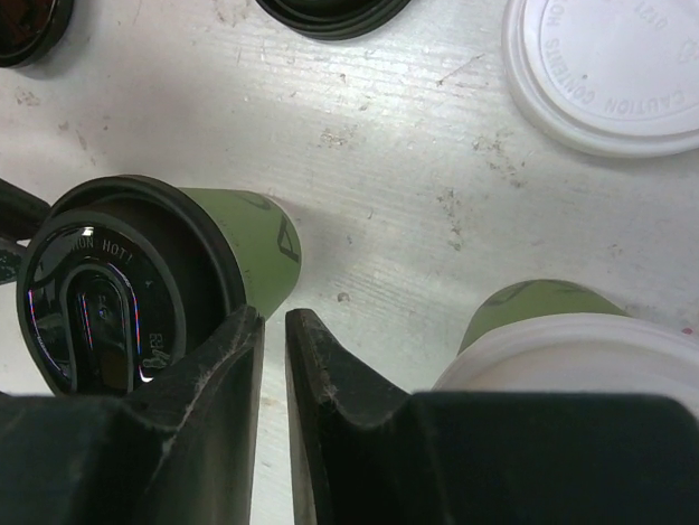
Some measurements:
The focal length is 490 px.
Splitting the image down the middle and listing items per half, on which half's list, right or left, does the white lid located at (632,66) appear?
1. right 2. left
1
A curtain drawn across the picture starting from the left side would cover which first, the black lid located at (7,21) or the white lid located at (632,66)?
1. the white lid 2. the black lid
2
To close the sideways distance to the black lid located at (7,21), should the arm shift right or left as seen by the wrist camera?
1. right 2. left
2
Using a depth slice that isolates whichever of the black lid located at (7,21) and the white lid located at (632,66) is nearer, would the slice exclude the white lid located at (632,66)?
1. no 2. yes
1
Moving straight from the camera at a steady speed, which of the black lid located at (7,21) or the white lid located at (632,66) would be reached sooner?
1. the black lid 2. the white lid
2
